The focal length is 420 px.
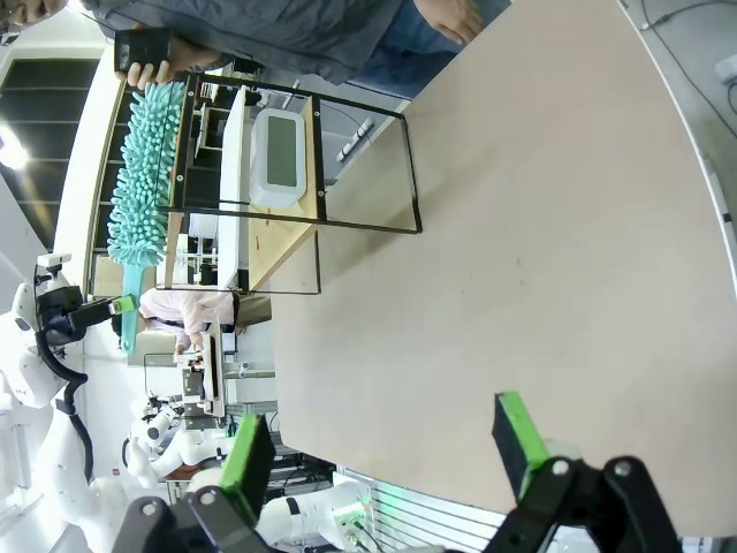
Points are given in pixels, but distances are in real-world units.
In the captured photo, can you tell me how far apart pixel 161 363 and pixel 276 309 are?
17.050ft

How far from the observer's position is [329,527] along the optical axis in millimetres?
947

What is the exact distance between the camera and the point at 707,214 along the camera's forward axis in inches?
9.59

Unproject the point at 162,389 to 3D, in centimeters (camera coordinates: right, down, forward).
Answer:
(-302.5, 154.4, 544.5)

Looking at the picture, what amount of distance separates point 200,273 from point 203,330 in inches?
112.20

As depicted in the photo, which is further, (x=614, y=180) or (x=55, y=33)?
(x=55, y=33)

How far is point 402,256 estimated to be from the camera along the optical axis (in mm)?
636

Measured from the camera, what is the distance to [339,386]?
32.72 inches

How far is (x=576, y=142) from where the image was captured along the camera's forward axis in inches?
14.07

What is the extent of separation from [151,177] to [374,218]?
0.373 metres

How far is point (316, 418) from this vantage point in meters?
0.945

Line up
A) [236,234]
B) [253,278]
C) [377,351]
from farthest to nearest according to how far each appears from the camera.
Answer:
[236,234], [253,278], [377,351]

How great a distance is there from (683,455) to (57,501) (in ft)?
3.264

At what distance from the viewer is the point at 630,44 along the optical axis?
11.27 inches

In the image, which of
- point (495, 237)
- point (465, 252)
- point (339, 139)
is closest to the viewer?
point (495, 237)

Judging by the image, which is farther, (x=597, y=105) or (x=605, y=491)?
(x=597, y=105)

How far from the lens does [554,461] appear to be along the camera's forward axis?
9.4cm

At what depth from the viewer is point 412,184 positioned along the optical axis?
1.991 ft

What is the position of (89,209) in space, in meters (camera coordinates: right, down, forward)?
(-3.947, -1.067, 4.858)

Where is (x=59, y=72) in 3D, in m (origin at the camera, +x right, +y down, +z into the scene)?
(-4.961, -3.406, 4.653)

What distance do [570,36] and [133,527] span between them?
19.69 inches

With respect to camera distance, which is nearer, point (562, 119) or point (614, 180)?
point (614, 180)

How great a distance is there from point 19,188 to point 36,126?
3.379 feet
